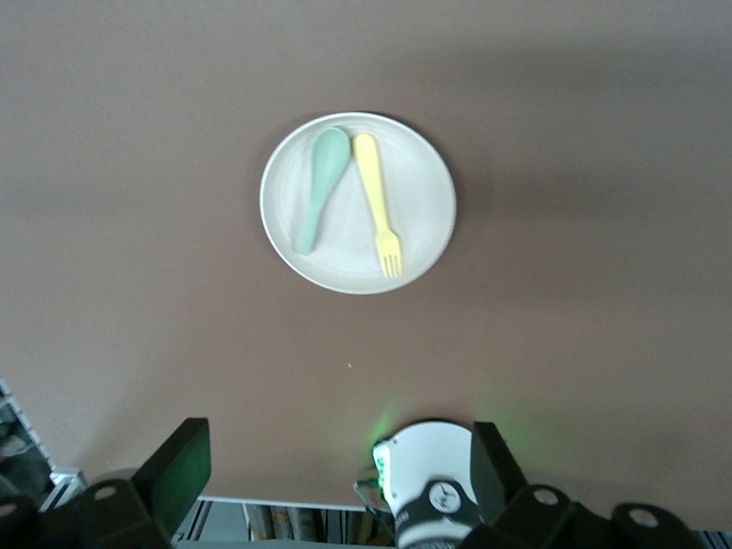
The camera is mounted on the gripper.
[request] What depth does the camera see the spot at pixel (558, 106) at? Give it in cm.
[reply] Approximately 41.1 centimetres.
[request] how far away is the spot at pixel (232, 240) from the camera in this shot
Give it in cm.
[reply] Approximately 50.5 centimetres.
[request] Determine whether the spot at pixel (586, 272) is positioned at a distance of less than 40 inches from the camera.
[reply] Yes.
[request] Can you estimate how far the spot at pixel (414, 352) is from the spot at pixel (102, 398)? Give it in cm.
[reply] Approximately 47.4 centimetres.
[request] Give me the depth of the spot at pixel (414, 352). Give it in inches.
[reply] Approximately 22.8 inches.
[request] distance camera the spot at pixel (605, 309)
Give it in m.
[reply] Approximately 0.527 metres.
